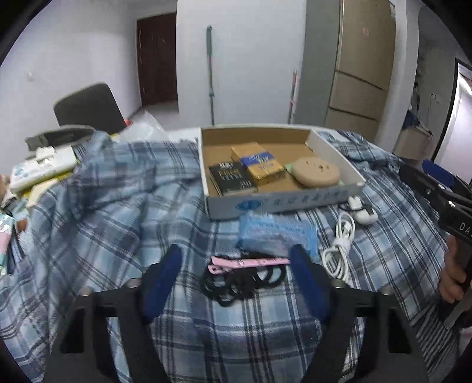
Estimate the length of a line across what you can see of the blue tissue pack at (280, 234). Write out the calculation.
Physical size: about 4.3 cm
Opposite edges: (277, 256), (284, 216)
Size in the image = sqrt((284 - 277)^2 + (256 - 216)^2) = 41 px
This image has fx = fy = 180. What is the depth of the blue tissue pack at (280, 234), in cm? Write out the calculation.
Distance = focal length * physical size / size in the image = 180 * 4.3 / 41 = 18.9 cm
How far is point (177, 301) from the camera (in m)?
0.142
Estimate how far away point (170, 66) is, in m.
2.801
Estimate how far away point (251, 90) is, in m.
1.216
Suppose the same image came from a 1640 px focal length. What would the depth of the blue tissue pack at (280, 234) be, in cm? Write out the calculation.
Distance = focal length * physical size / size in the image = 1640 * 4.3 / 41 = 172.0 cm
